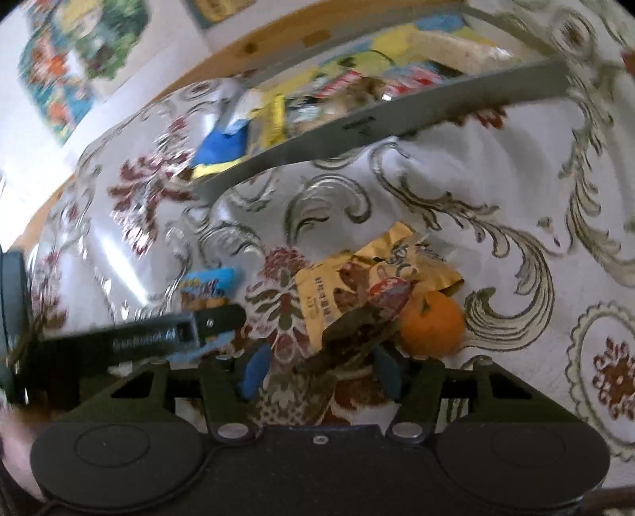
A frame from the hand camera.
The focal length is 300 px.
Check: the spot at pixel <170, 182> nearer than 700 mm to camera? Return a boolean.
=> true
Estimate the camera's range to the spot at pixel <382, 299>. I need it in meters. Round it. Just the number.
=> 0.16
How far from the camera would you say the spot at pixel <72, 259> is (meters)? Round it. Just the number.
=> 0.30
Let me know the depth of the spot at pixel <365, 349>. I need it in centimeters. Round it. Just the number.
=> 15
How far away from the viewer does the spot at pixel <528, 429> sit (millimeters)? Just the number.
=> 47
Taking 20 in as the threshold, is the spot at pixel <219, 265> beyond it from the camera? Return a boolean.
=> false
